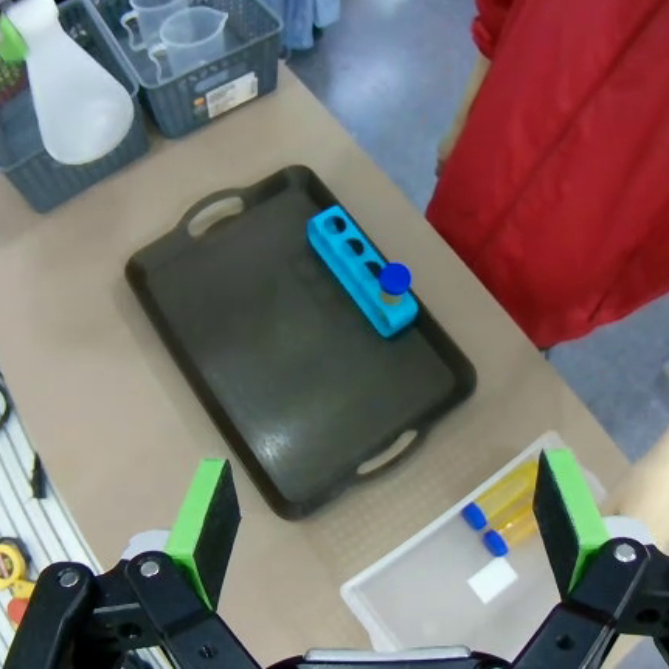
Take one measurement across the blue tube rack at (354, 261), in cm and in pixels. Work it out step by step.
True span ~ 17.3 cm
Opposite edges: (318, 214), (405, 326)
Span in the image = sqrt((405 - 318)**2 + (326 - 214)**2) = 142 px
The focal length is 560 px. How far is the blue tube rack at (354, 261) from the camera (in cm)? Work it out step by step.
Depth = focal length * true span / span in the image = 560 * 17.3 / 142 = 68.2 cm
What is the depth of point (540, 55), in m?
0.540
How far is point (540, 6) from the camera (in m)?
0.521
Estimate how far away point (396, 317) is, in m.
0.648
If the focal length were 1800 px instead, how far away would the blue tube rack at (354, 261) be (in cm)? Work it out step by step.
Depth = focal length * true span / span in the image = 1800 * 17.3 / 142 = 219.3 cm
